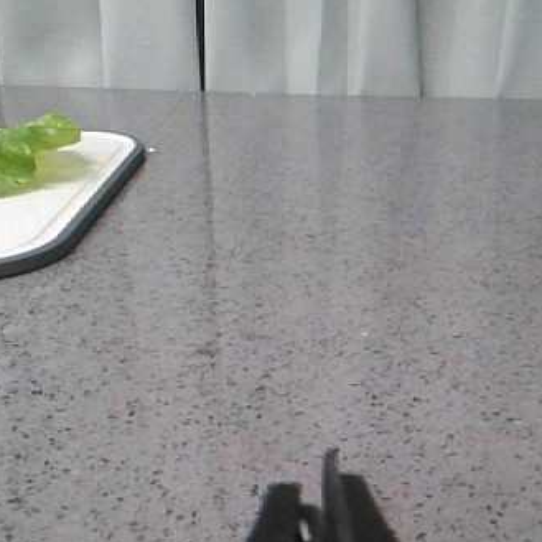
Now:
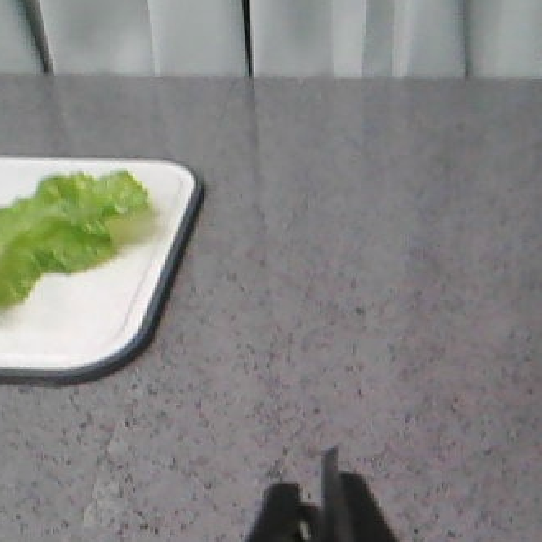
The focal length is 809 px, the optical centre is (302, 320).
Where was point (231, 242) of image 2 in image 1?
[171, 190]
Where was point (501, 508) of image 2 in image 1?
[474, 382]
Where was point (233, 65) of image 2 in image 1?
[185, 80]
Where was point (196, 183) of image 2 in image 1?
[137, 146]
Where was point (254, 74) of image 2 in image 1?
[206, 89]
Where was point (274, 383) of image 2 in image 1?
[209, 285]
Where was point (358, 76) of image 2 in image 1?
[312, 93]
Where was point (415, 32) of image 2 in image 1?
[370, 47]
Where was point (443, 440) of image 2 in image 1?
[405, 330]
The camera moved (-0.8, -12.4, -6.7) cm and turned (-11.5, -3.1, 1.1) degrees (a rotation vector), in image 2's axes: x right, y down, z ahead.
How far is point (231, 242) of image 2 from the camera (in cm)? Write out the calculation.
Same point in image 1: (171, 190)
Lens distortion: small
Without the rotation = (171, 190) rotated by (11.5, 3.1, -1.1) degrees = (206, 19)
Shift in y = 19 - 242 = -223 px
Pixels from centre = 19 - 320 = -301 px
Depth = (focal length × move down - pixels from centre × move ahead) / shift = (809 × (-12.4) - (-301) × (-6.7)) / (-223) = (-10031.6 - 2016.7) / (-223) = -12048.3 / (-223) = 54.0 cm
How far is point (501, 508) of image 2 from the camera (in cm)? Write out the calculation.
Same point in image 1: (474, 382)
Lens distortion: small
Without the rotation = (474, 382) rotated by (11.5, 3.1, -1.1) degrees = (521, 215)
Shift in y = 215 - 508 = -293 px
Pixels from centre = 215 - 320 = -105 px
Depth = (focal length × move down - pixels from centre × move ahead) / shift = (809 × (-12.4) - (-105) × (-6.7)) / (-293) = (-10031.6 - 703.5) / (-293) = -10735.1 / (-293) = 36.6 cm
